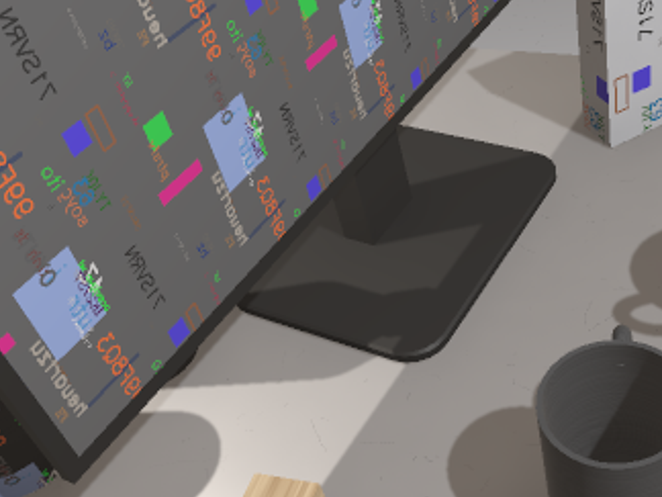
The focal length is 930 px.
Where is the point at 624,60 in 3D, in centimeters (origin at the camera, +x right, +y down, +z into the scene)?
(21.4, -13.9, 65.9)

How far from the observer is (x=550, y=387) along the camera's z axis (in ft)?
1.438

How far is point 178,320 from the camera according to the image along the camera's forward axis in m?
0.509

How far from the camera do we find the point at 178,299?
50.6 centimetres

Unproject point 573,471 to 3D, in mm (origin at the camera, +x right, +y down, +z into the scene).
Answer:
(108, 100, 405)

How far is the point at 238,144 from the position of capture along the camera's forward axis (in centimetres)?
51.5

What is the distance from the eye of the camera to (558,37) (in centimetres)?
206.7

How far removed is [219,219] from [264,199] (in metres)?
0.036

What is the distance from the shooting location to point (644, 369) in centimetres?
44.2

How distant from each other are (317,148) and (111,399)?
189 mm

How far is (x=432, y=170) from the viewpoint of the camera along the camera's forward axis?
71.9cm

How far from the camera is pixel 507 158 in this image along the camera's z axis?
2.326 ft

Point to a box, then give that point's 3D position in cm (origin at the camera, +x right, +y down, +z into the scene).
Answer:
[638, 15], at (21.8, -16.8, 64.1)
